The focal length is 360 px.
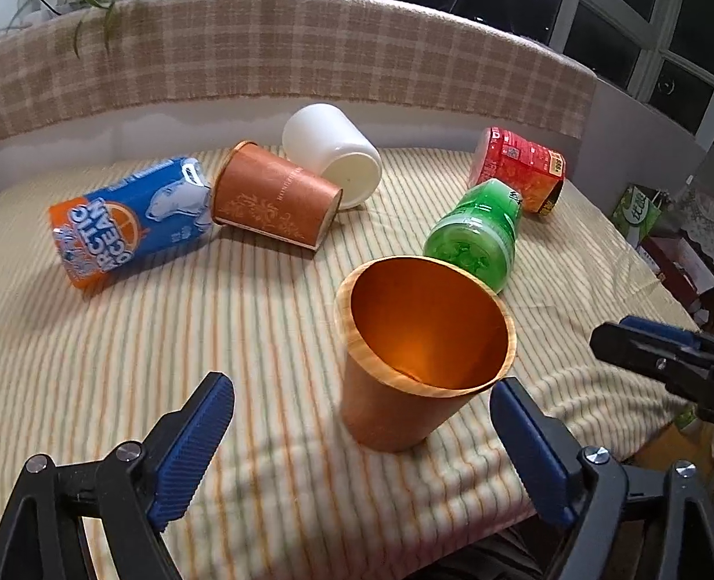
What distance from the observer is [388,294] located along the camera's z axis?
16.5 centimetres

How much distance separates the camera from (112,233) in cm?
19.4

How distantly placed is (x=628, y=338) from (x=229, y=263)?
251 mm

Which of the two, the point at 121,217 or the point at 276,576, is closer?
the point at 276,576

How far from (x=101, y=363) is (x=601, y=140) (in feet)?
2.595

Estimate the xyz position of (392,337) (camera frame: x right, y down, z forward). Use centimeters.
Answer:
(1.8, 2.4, 17.8)

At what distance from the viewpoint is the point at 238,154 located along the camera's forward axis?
233 millimetres

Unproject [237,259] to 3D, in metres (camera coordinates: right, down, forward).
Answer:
(-0.089, -0.022, 0.255)

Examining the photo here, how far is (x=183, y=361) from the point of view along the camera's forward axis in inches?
7.51

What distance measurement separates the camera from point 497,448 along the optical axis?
0.586ft

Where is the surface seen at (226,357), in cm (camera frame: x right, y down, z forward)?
(-7.7, 4.0, 19.8)

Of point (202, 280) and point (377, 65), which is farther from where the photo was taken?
point (377, 65)

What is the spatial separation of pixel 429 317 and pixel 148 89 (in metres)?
0.377

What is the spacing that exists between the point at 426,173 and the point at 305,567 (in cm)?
39.6

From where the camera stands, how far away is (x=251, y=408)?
180 millimetres

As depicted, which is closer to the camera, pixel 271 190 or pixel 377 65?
pixel 271 190

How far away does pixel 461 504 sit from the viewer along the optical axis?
15.5 centimetres

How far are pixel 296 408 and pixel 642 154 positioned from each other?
2.865 feet

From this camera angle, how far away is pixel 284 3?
27.7 cm

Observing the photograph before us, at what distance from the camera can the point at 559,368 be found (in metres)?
0.231

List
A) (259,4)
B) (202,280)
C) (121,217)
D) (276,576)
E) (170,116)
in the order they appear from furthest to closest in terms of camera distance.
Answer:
(170,116)
(259,4)
(202,280)
(121,217)
(276,576)

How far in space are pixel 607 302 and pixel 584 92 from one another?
38.5cm

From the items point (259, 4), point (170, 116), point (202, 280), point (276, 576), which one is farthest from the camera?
point (170, 116)
